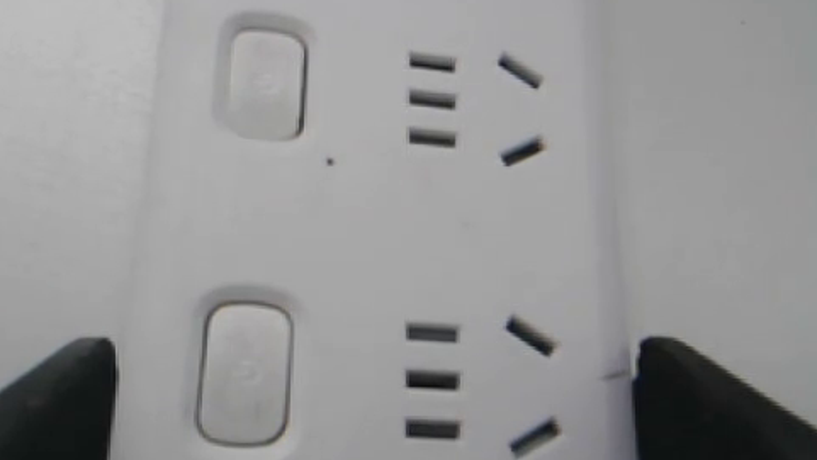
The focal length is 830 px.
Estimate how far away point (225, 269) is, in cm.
11.2
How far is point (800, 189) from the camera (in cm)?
16.7
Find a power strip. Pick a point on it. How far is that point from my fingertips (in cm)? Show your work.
Where the fingertips would meet: pixel (382, 432), depth ≈ 12.0 cm
Power strip: pixel (371, 455), depth ≈ 10.8 cm
Forward = object depth − fingertip depth = 10.8 − 12.0 = -1.2 cm
Right of the fingertips ≈ -0.2 cm
Down from the fingertips ≈ 0.0 cm
Distance = √(forward² + right² + down²) = √((-1.2)² + (-0.2)² + 0.0²) = 1.2 cm
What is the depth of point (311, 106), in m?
0.12
